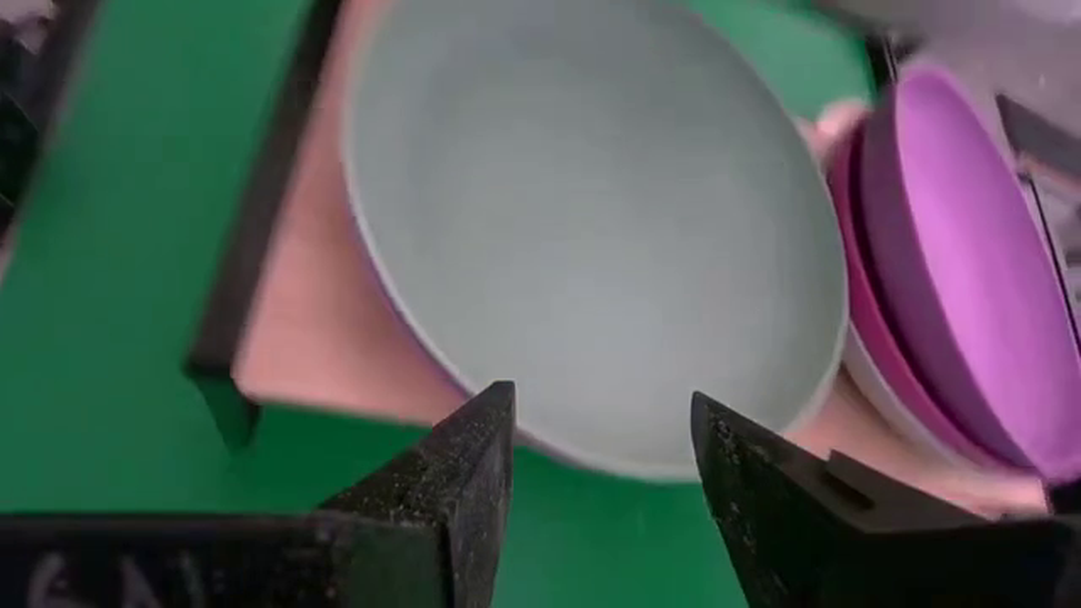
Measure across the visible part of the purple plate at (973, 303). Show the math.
Physical size ≈ 17.8 cm
Edges: (888, 99), (1051, 479)
Apparent size = √((1051 - 888)² + (479 - 99)²) = 413 px
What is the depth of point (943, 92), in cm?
28.4
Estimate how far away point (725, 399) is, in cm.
20.0
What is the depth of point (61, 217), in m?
0.27
